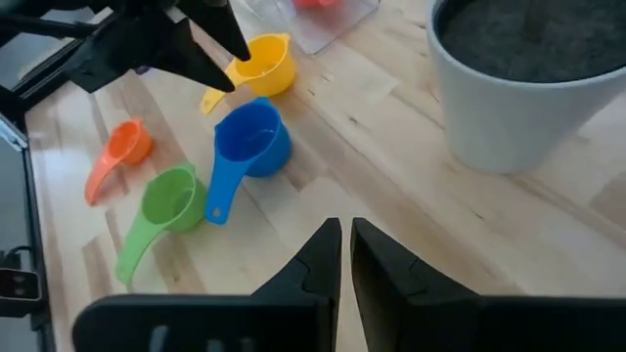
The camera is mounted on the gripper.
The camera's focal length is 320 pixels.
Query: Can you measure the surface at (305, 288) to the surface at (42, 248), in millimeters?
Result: About 543 millimeters.
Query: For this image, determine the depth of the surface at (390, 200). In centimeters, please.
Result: About 31.2 centimeters.
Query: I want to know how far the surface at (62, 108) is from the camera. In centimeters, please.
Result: About 60.4 centimeters.
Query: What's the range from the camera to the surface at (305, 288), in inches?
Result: About 2.4 inches.
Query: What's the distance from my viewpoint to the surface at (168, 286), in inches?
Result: About 13.6 inches.
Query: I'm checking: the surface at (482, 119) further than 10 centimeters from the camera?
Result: Yes.
